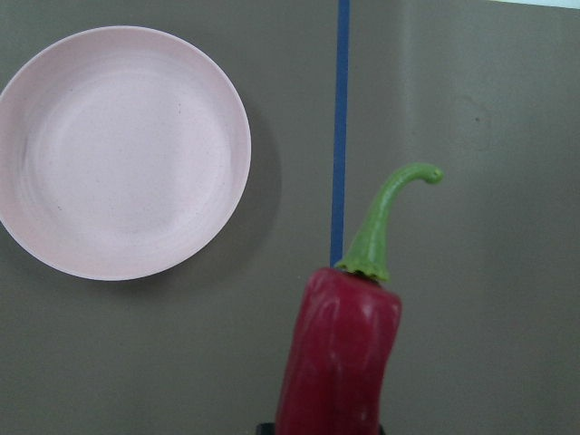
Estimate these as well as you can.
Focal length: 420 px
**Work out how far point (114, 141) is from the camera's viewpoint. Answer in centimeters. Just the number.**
34.4

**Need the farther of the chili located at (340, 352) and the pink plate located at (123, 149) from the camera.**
pink plate

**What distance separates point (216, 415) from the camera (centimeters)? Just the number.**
31.9

